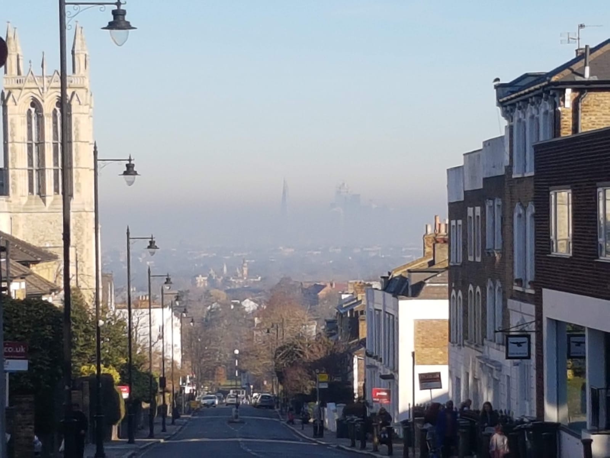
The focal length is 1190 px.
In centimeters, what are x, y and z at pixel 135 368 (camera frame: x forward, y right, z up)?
(6038, -858, -709)

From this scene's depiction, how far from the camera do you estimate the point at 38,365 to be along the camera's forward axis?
92.9ft

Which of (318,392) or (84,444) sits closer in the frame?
(84,444)

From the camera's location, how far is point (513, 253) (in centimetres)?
3653

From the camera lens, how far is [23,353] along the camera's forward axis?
19.6m

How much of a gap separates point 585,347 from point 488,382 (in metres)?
13.8

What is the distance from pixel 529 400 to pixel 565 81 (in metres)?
9.55

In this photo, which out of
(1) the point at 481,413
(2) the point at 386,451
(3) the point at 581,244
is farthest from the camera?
(2) the point at 386,451

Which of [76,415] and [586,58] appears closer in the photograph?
[76,415]

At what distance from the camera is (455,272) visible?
46062mm

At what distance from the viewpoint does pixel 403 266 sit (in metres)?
62.0

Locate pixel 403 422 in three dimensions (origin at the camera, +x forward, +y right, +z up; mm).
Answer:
(37375, 3107, -6077)

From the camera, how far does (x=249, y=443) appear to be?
4269 centimetres

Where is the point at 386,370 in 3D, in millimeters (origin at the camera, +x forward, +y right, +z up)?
(55781, 3833, -6621)

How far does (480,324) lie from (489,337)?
1.68m

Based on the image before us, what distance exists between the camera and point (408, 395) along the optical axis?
173ft

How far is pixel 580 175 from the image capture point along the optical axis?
24953mm

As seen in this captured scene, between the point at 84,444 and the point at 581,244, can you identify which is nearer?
the point at 581,244

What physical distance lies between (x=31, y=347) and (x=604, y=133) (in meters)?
14.5

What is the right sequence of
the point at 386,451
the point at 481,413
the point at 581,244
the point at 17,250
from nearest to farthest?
the point at 581,244 < the point at 481,413 < the point at 386,451 < the point at 17,250

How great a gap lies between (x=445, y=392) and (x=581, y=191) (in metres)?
26.8

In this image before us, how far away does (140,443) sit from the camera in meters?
44.3

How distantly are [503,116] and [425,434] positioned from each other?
1149 centimetres
